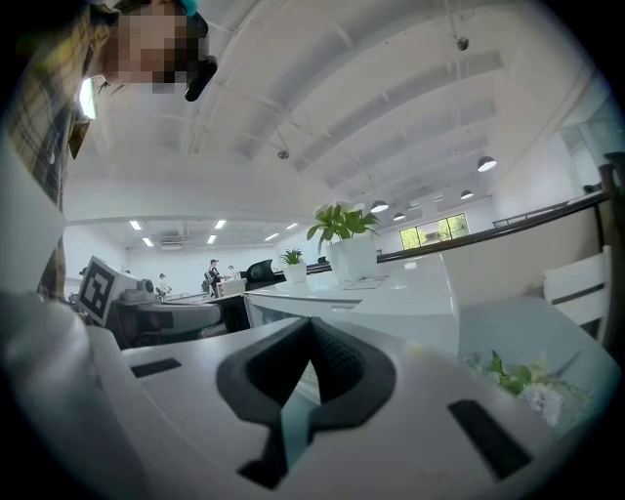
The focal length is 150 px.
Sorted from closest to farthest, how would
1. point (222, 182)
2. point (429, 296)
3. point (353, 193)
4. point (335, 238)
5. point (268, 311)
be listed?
1. point (429, 296)
2. point (335, 238)
3. point (268, 311)
4. point (222, 182)
5. point (353, 193)

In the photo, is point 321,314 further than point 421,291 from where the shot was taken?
Yes

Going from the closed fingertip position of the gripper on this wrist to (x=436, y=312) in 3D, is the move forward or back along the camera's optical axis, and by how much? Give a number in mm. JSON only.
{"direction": "back", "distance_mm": 34}

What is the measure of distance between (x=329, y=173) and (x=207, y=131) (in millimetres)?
3124

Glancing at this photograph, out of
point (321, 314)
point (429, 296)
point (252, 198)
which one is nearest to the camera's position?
point (429, 296)

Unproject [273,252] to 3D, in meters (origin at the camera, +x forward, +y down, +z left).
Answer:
(5.635, 0.251, 1.542)

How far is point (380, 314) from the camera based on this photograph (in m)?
0.104

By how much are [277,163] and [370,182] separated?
2856 mm

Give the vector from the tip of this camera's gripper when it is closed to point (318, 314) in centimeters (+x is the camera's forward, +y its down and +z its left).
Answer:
(7.8, 3.9, -1.4)

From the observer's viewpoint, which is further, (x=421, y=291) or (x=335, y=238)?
(x=335, y=238)

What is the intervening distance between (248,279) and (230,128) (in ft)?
8.527

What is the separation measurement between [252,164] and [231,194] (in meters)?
0.918

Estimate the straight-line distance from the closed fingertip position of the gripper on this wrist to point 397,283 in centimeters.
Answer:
11.8

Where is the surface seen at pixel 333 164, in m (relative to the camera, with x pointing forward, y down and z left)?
(3.678, -2.215, -0.547)

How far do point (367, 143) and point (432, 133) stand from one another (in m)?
1.609

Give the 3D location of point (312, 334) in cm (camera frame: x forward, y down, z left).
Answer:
(9.7, 6.4, 0.0)

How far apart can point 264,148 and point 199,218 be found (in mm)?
1874

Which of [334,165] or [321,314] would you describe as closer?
[321,314]

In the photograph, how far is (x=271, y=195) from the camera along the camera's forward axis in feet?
11.074

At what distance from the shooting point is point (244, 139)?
232.9 centimetres

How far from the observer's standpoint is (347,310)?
0.509 ft

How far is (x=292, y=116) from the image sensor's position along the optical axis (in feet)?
6.910

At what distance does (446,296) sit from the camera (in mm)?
88

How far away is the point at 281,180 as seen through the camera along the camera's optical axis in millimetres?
3570

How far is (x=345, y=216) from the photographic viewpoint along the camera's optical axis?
22.3 centimetres

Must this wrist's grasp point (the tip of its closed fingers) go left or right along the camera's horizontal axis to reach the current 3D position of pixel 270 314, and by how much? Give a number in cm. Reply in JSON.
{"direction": "left", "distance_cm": 11.4}

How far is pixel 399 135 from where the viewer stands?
263.3cm
